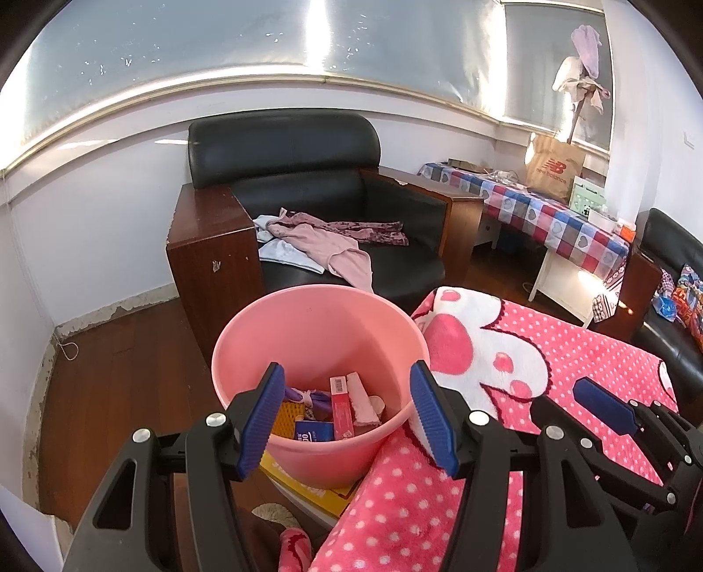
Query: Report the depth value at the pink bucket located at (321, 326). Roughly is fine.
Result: 15 inches.
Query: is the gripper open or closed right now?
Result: it's open
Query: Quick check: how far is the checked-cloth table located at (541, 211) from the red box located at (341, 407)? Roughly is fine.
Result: 50 inches.
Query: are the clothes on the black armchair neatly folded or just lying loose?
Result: lying loose
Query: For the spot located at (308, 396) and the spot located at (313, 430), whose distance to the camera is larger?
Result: The spot located at (308, 396).
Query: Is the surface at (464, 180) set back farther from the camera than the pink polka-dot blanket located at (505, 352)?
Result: Yes.
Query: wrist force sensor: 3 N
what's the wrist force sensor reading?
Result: the wrist force sensor reads 3 N.
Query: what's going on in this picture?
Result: a gripper is held over a pink tub with a few small items in it, in a room with black armchairs, a polka-dot blanket and a table with a checkered cloth.
